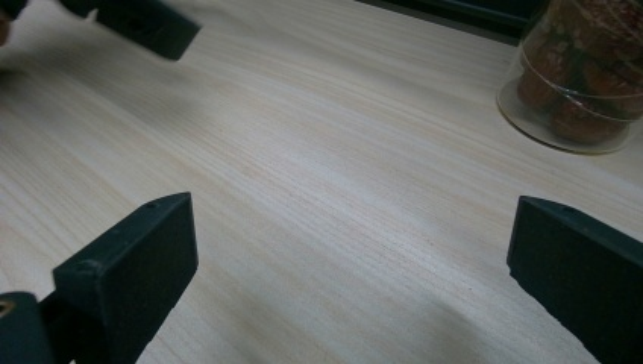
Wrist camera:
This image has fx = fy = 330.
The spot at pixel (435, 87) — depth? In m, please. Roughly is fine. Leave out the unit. 0.19
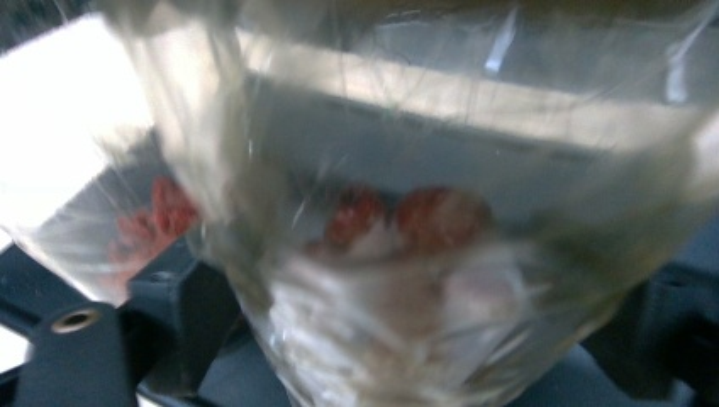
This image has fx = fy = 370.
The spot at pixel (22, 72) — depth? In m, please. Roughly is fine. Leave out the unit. 0.32
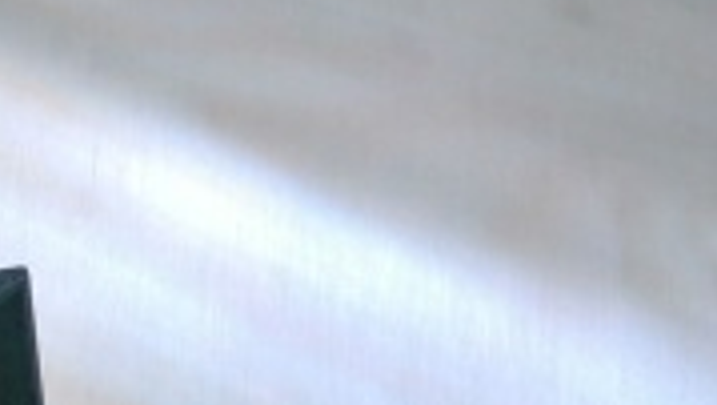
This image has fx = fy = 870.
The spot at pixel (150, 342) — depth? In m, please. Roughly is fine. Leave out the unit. 0.14
